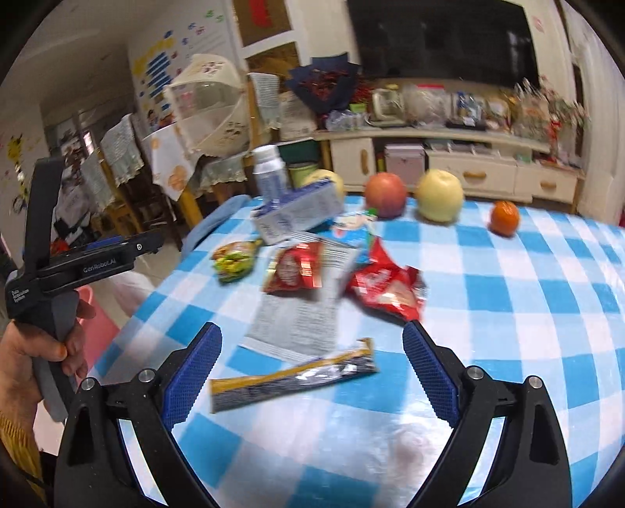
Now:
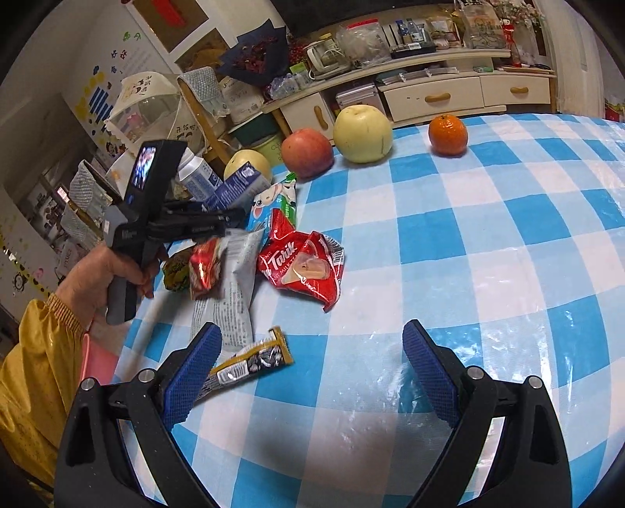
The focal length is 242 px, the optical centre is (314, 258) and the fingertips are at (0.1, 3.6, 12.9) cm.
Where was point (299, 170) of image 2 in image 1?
[379, 208]
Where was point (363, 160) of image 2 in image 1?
[434, 218]
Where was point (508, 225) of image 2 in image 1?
[540, 297]
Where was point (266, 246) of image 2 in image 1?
[362, 266]
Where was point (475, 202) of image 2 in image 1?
[519, 276]
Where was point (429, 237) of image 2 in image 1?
[487, 294]
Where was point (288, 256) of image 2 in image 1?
[383, 280]
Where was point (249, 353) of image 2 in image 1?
[340, 357]
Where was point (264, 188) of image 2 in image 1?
[339, 213]
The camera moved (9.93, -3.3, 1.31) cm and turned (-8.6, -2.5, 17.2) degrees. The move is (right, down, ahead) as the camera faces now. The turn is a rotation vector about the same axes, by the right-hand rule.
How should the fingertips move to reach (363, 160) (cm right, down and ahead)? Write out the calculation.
Match in image 1: (434, 218)
Lens distortion: too large to triangulate
Depth by eye ≈ 29.1 cm
Right of the camera ≈ 6.3 cm
Down from the camera ≈ -12.8 cm
From the fingertips = (right, down, depth) - fingertips = (6.3, -12.8, 29.1) - (0.1, 3.6, 12.9) = (6.2, -16.4, 16.2) cm
Would the fingertips close on that exact spot? no
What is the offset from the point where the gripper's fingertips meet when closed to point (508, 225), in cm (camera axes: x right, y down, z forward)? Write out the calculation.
Match in image 1: (540, 297)
Lens distortion: too large to triangulate
Depth by eye ≈ 15.6 cm
Right of the camera ≈ 16.6 cm
Down from the camera ≈ -2.8 cm
From the fingertips = (right, down, depth) - fingertips = (16.6, -2.8, 15.6) - (0.1, 3.6, 12.9) = (16.5, -6.4, 2.7) cm
Would the fingertips close on that exact spot? no
